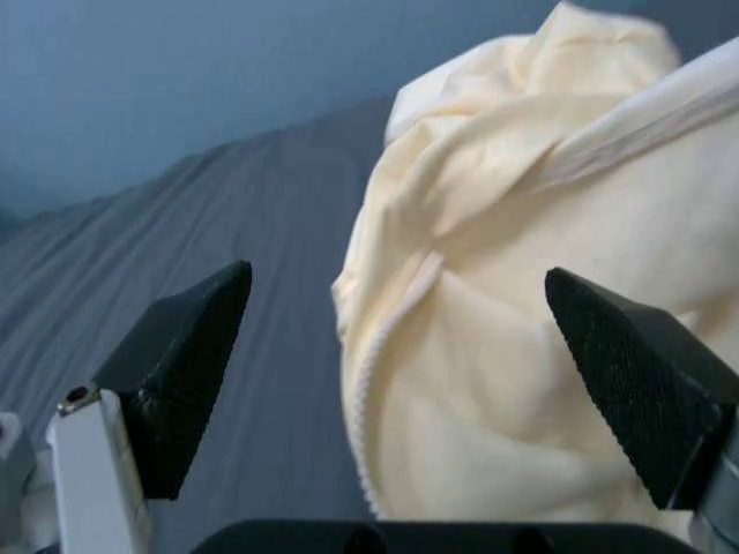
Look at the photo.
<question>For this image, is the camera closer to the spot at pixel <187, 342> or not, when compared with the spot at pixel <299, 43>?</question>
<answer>yes</answer>
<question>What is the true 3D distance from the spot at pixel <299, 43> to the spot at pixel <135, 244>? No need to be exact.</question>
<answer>roughly 316 mm</answer>
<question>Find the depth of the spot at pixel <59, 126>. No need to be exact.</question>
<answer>roughly 666 mm</answer>
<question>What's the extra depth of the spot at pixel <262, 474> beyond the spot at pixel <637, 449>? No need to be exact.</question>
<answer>roughly 146 mm</answer>
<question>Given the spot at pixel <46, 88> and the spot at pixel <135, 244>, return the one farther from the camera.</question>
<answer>the spot at pixel <46, 88></answer>
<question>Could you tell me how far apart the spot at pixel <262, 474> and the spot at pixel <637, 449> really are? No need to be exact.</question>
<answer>roughly 203 mm</answer>
